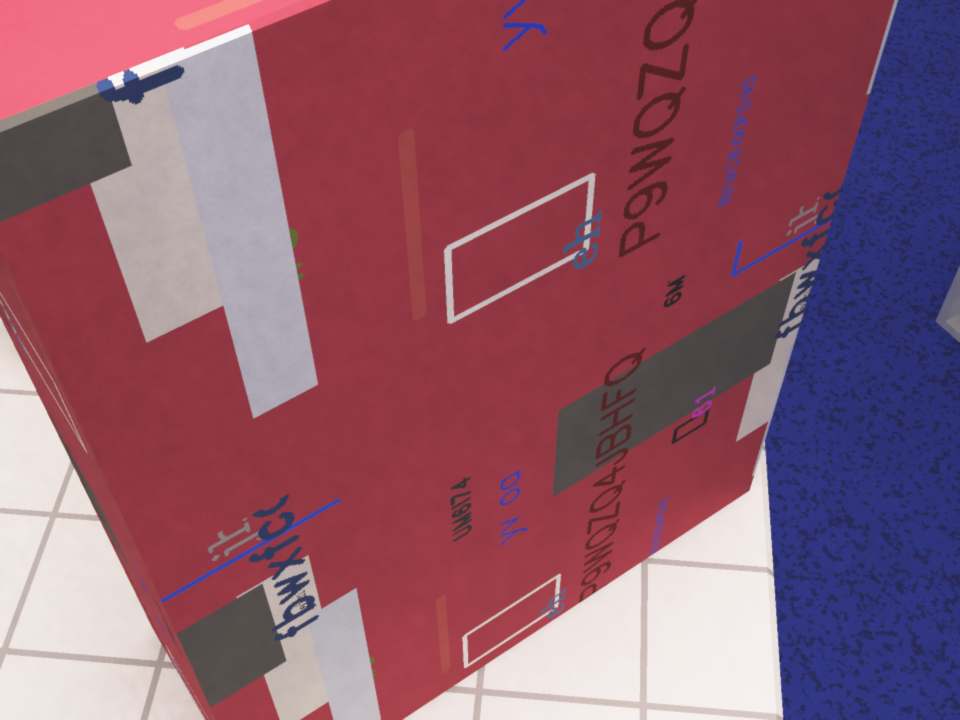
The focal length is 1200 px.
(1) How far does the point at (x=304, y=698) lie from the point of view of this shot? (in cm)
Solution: Around 25.3 cm
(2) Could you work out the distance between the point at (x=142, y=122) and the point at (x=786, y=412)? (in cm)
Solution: Around 143.6 cm
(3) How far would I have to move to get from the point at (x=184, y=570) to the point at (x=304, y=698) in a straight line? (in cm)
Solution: Around 6.9 cm
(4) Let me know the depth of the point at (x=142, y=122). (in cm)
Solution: Around 13.3 cm
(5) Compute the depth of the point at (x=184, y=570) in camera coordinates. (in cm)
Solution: Around 19.6 cm
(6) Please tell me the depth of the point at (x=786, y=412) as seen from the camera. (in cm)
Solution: Around 150.3 cm
